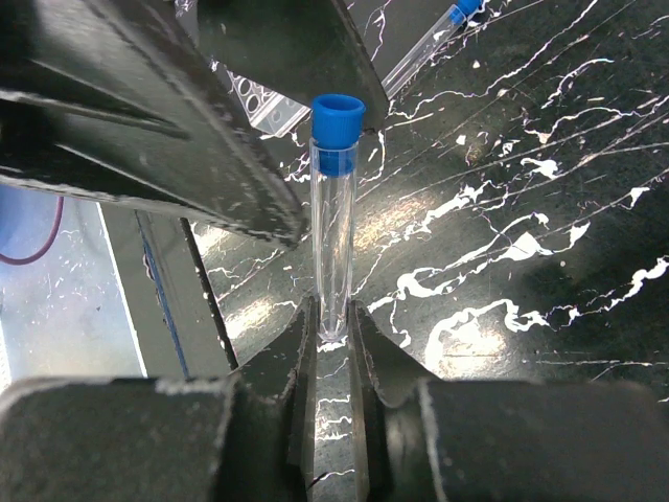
viewer distance to the surface at (129,261):
457 millimetres
3D distance between the surface at (532,246) and the surface at (247,91):
260 millimetres
viewer distance to the surface at (603,82):
224 millimetres
lens-to-surface at (532,246) distance:
240 millimetres
